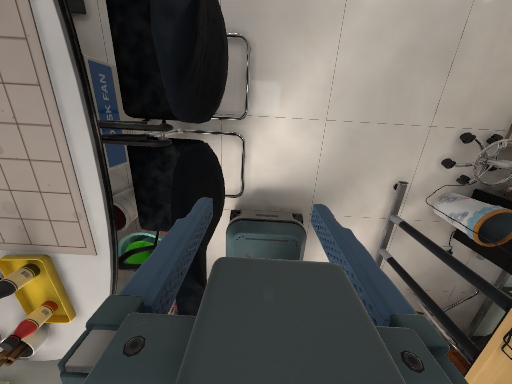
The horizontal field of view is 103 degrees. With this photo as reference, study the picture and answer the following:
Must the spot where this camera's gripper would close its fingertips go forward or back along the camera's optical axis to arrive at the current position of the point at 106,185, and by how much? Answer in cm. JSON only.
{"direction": "forward", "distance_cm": 34.4}

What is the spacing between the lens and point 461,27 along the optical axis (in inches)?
39.51

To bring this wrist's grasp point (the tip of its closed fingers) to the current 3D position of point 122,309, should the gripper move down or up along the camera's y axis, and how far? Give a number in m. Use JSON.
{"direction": "down", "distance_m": 0.023}

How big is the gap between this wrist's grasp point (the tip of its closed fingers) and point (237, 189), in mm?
1162

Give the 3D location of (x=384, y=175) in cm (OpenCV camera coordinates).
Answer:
(80.2, -10.3, 127.3)

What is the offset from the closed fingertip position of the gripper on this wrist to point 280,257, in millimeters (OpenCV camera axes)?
(138, 367, 1023)

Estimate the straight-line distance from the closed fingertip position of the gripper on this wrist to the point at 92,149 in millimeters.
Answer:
492

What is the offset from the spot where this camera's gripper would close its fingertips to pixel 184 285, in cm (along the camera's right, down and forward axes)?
(-11.0, 12.2, 13.1)

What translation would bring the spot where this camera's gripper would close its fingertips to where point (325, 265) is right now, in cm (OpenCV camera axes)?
(1.1, 0.2, -12.0)

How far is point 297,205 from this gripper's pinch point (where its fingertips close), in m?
1.220

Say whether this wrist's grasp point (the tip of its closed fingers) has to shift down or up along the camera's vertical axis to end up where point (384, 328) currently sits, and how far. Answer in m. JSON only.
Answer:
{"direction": "down", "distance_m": 0.023}

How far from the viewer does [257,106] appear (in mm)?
1145

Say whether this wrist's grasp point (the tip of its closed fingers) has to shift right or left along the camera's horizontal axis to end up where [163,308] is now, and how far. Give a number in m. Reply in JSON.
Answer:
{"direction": "left", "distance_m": 0.042}

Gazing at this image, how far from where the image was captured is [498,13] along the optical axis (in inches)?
38.66

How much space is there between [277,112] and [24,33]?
96.3 cm

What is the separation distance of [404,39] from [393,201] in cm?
87.3

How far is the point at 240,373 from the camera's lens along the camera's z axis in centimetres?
2.7

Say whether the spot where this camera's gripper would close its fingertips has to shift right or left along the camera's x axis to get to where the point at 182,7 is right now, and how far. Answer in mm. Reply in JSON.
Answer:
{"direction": "left", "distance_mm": 71}

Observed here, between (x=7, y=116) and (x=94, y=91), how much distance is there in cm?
40.0

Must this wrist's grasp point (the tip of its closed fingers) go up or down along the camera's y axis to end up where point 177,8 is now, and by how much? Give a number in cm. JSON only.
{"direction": "up", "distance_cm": 18.0}
